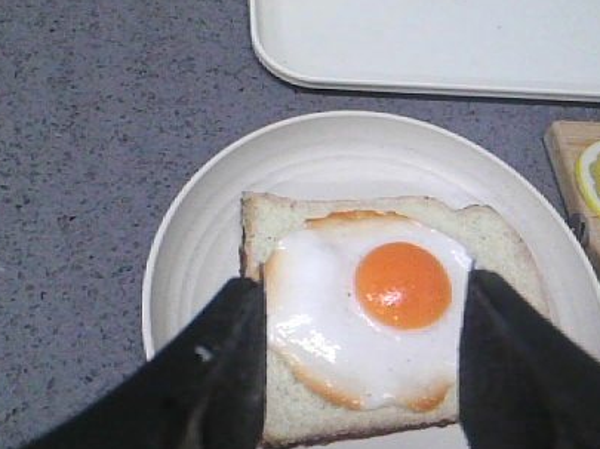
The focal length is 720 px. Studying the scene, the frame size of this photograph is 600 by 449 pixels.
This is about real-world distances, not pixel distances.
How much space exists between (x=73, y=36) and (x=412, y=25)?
0.192 metres

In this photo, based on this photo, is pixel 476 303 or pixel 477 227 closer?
pixel 476 303

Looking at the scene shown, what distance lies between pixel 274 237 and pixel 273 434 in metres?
0.079

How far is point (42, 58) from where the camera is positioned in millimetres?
374

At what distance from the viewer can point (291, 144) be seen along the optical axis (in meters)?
0.350

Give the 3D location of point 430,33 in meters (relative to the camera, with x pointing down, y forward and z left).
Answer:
(-0.116, 0.427, -0.079)

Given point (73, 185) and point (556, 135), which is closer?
point (73, 185)

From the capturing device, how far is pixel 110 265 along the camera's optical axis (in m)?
0.323

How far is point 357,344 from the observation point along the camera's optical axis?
0.295m

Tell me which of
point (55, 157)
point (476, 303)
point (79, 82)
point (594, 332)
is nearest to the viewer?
point (476, 303)

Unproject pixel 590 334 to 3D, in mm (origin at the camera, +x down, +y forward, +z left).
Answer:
(49, 321, -129)

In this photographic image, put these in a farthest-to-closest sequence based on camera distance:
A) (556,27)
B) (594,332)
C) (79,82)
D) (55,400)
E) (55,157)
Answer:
(556,27) → (79,82) → (55,157) → (594,332) → (55,400)

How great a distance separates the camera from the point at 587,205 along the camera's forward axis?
359 millimetres

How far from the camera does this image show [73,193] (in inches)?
13.29

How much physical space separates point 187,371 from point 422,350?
222 mm

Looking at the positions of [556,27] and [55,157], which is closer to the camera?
[55,157]

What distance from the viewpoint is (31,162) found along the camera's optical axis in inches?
13.48

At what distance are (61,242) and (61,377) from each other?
59 millimetres

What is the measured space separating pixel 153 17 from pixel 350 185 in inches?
5.85

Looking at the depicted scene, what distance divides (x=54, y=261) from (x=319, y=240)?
11.1cm

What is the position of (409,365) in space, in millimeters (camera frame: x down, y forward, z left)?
(56, 295, -44)

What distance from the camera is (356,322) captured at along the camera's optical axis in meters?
0.300

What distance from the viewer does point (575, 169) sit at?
1.214 feet
